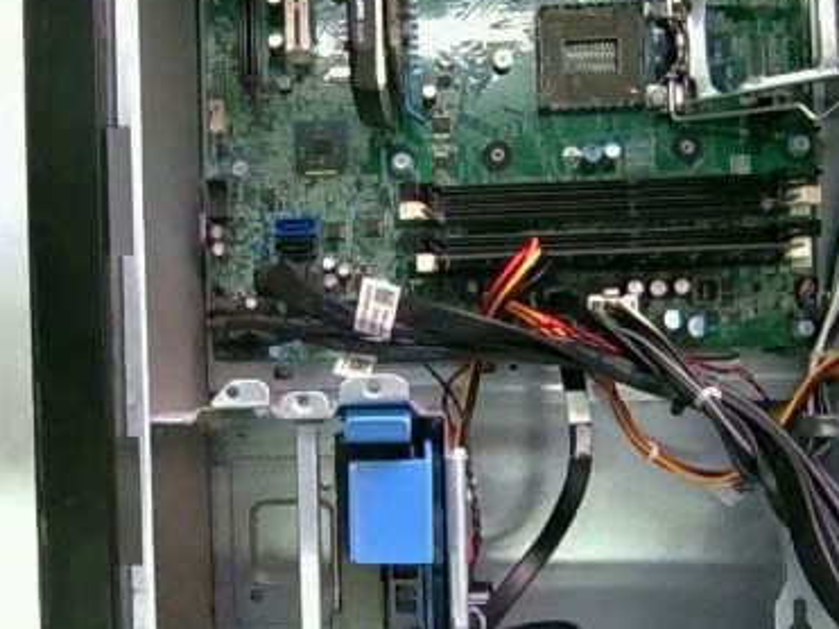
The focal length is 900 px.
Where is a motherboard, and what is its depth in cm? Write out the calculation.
Location: (473, 55)
Opposite edges: (206, 104), (803, 104)
Span in the image = 803 - 206 = 597 px
Actual span ≈ 23.2 cm
Depth = focal length × actual span / span in the image = 900 × 23.2 / 597 = 35.0 cm
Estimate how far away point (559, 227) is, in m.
0.357
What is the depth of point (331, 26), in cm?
36.1
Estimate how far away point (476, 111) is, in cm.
36.1
